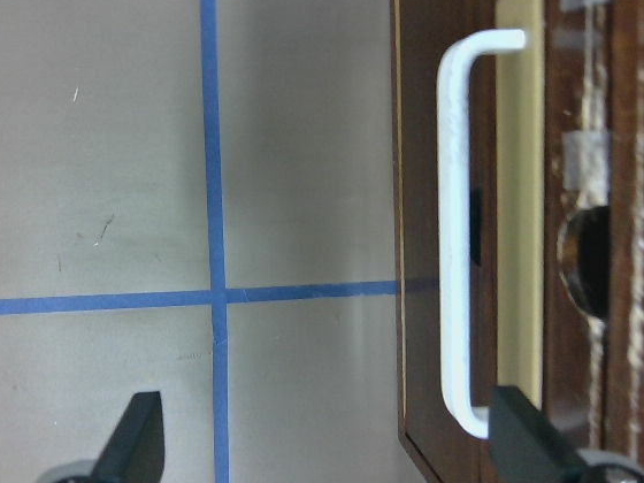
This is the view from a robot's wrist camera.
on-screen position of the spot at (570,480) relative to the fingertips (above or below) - below
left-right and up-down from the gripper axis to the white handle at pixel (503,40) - right 72 millimeters; up 116 millimeters
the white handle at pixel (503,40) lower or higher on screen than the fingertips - higher
